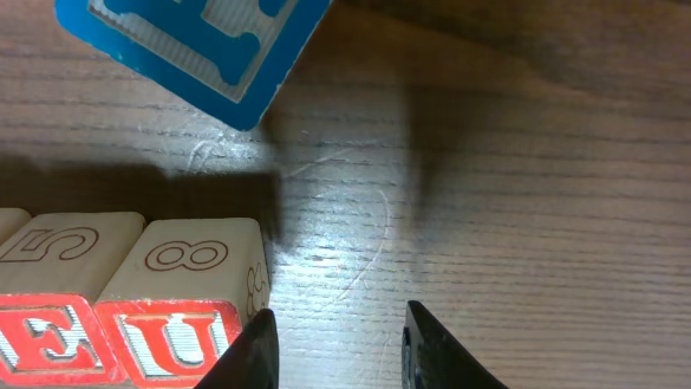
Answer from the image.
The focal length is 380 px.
How far is the spot at pixel (289, 273) from where the picture was taken?
A: 0.996 metres B: 0.113 metres C: 0.234 metres D: 0.483 metres
Answer: B
In three-dimensional space, how far apart are the spot at pixel (111, 368) and the spot at pixel (613, 360)?
A: 0.161 metres B: 0.083 metres C: 0.022 metres D: 0.043 metres
Answer: A
Estimate the camera's range to the spot at pixel (111, 368).
A: 0.052 metres B: 0.086 metres
Answer: B
Taking 0.2 metres as the threshold, is the spot at pixel (613, 360) beyond it from the camera?
A: Yes B: No
Answer: B
